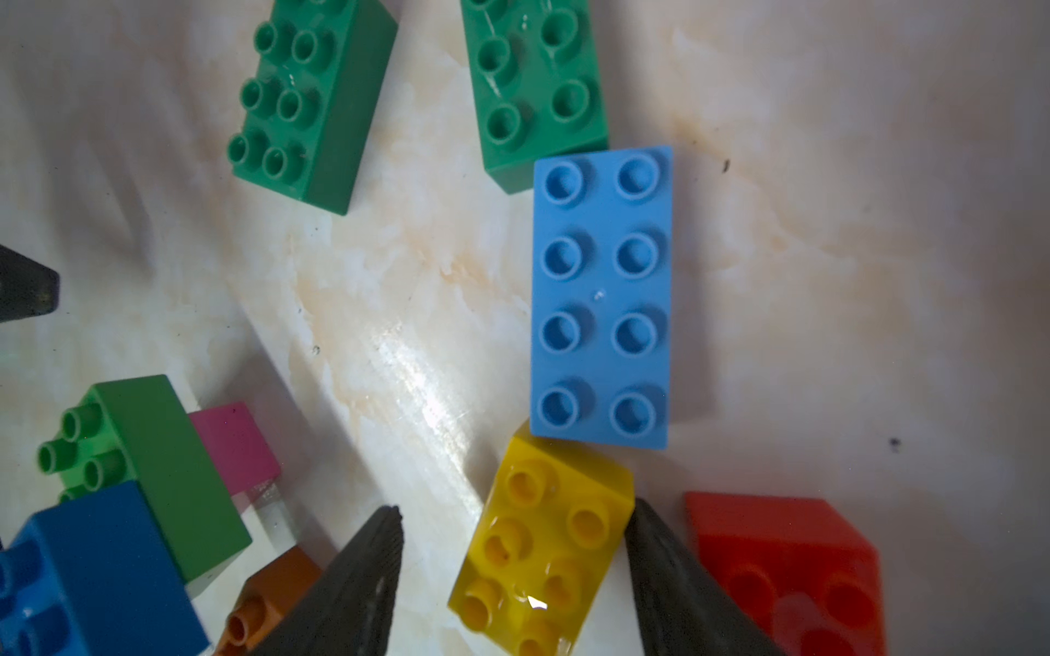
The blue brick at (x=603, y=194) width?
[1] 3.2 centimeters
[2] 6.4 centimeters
1

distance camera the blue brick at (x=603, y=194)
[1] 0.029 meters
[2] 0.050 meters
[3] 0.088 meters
3

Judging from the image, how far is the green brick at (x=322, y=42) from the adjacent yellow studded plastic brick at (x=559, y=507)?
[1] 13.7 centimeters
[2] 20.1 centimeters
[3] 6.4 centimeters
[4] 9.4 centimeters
1

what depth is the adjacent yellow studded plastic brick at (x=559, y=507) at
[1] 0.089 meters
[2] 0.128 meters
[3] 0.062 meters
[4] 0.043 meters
1

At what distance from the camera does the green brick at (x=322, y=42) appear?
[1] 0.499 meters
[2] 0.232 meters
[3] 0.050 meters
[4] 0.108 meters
4

